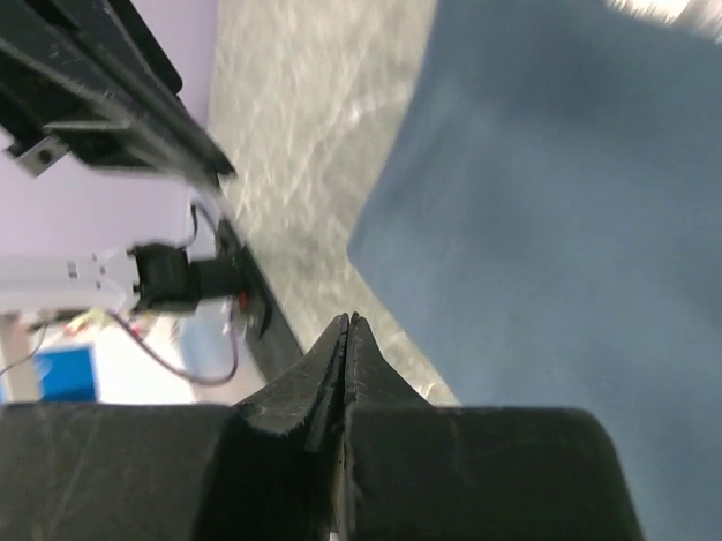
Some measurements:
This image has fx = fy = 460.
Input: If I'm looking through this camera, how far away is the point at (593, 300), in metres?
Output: It's 0.219 metres away.
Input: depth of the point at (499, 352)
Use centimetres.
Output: 27.2 centimetres.
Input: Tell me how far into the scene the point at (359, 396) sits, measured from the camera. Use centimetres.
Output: 8.2 centimetres, roughly.
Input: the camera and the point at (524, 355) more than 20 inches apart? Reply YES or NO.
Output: NO
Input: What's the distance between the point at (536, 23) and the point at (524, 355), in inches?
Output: Around 7.0 inches, point to point.
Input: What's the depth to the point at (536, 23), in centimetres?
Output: It's about 22.9 centimetres away.
